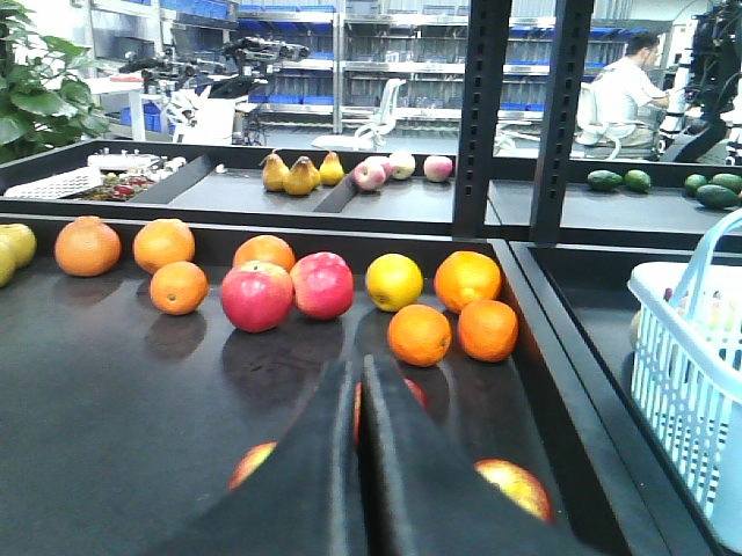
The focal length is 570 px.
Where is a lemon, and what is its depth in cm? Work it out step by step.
Pixel: (392, 275)
Opposite edges: (368, 294), (419, 268)
Size in pixels = sqrt((419 - 368)^2 + (294 - 268)^2) = 57 px
Actual size: about 8.1 cm
Depth = focal length * actual size / size in pixels = 570 * 8.1 / 57 = 81.0 cm
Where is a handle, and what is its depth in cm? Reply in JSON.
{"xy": [699, 263], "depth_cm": 47.0}
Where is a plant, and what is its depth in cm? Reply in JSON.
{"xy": [48, 107], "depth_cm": 222.6}
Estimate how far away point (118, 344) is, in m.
0.72
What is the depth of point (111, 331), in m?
0.75
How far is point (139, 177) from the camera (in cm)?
147.0
